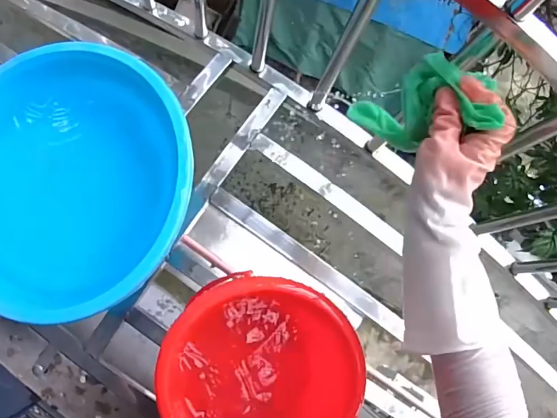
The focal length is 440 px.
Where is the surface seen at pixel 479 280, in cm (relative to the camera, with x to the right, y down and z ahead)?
(16.2, 5.2, 31.9)

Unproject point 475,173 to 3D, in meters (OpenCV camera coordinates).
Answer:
(0.156, -0.031, 0.320)

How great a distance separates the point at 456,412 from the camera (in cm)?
30.8

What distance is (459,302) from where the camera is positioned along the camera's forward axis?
0.311 metres

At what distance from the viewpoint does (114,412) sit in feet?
1.646

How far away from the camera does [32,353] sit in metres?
0.498

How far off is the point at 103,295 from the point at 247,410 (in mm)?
205

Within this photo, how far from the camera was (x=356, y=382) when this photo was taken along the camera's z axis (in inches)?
15.62

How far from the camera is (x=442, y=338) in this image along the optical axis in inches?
12.54

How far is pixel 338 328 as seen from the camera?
1.364 ft

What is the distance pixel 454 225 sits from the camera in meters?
0.321

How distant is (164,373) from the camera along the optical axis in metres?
0.372

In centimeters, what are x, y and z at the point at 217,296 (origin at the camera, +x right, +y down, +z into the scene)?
(-5.7, 8.2, 40.0)
